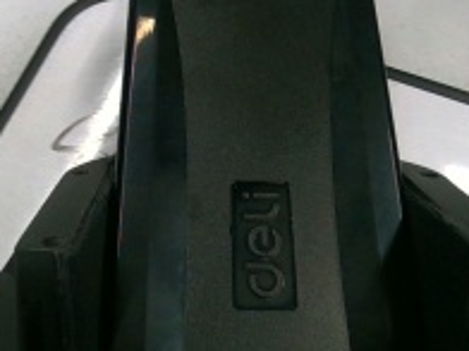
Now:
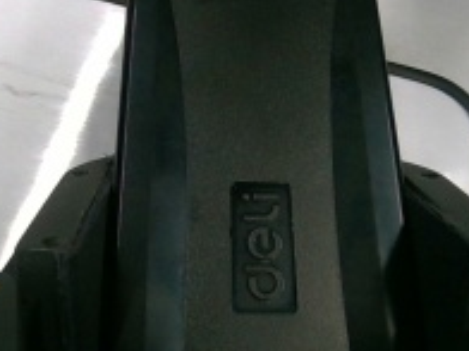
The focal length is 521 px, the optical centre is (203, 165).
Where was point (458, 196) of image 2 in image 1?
on the gripper
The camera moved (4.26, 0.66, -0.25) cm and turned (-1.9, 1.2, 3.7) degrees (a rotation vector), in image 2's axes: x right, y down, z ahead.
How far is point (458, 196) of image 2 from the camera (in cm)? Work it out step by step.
Same point in image 1: it moves with the camera, so can't triangulate
Depth ≈ 7.8 cm
